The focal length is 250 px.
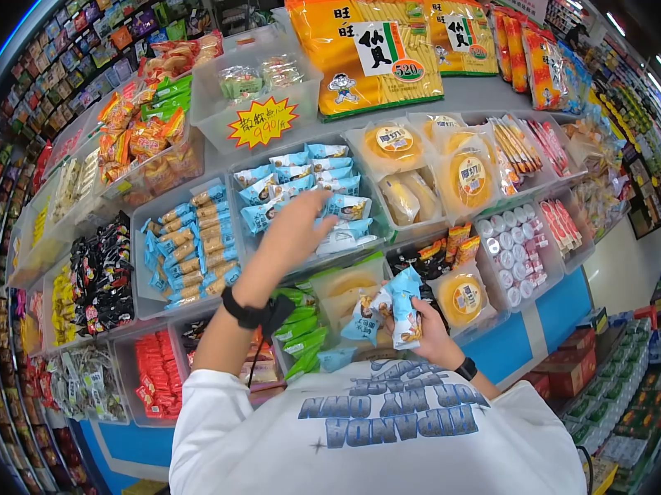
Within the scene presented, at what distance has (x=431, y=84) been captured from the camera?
22.51 inches

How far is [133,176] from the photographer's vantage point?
426mm

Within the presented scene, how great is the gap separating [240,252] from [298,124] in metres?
0.338

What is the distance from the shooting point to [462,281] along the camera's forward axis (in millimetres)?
589

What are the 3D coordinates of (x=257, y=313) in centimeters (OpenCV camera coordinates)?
(-9.9, 8.9, 32.4)

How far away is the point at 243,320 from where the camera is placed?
317 millimetres

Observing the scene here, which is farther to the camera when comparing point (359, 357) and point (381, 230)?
point (381, 230)

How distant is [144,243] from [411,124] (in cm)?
73.0

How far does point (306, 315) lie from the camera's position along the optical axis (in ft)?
1.851

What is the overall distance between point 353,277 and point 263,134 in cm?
36.9

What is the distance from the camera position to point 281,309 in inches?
14.43

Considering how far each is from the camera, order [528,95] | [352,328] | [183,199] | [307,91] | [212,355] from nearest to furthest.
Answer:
[212,355] < [352,328] < [307,91] < [183,199] < [528,95]

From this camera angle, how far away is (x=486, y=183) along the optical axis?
18.14 inches

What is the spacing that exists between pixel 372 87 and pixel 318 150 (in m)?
0.223

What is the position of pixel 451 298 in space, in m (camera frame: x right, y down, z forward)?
(0.308, 0.129, 0.585)

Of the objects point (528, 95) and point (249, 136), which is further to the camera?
point (528, 95)

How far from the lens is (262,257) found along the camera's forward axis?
0.321 meters

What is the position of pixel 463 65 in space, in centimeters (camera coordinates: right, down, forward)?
(47.0, -65.7, 63.7)

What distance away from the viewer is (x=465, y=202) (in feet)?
1.472

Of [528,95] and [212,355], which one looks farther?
[528,95]

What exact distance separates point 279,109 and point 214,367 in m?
0.501

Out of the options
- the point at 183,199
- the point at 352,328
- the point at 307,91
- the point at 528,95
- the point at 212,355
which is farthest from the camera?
the point at 528,95

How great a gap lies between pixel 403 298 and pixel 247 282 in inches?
8.98
